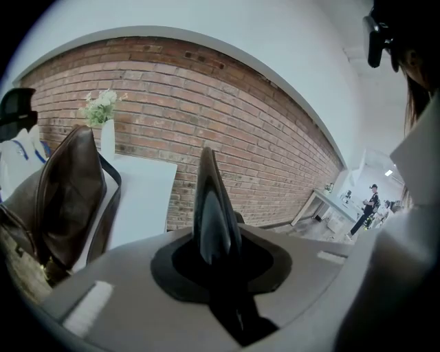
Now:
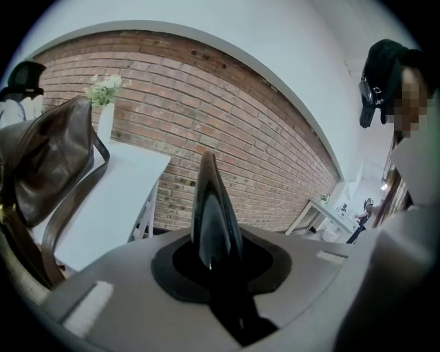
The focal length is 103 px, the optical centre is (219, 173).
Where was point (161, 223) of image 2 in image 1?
[173, 225]
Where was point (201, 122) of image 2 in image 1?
[203, 128]
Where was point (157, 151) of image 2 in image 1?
[163, 160]
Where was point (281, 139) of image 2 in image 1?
[283, 135]
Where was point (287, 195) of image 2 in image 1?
[291, 188]
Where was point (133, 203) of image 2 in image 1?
[156, 223]
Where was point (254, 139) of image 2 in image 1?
[257, 139]
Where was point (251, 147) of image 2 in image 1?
[254, 146]
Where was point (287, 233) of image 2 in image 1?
[292, 223]
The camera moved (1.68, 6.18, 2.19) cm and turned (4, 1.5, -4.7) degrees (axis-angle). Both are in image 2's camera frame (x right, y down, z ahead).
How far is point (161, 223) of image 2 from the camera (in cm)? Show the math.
In image 1: (173, 225)
Lens distortion: too large to triangulate
Depth by eye: about 74.8 cm
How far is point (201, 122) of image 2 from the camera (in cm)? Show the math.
In image 1: (203, 128)
Lens distortion: small
Without the rotation = (203, 128) rotated by (-4, -1.5, 4.7) degrees = (204, 135)
Disparity in y = 135 - 122 = 13 px
Pixels from centre = 135 - 173 = -38 px
Depth = (focal length * move down - pixels from centre * move ahead) / disparity = (103 * 6.18 - (-38) * 2.19) / 13 = (636.54 - (-83.22)) / 13 = 719.76 / 13 = 55.4 cm
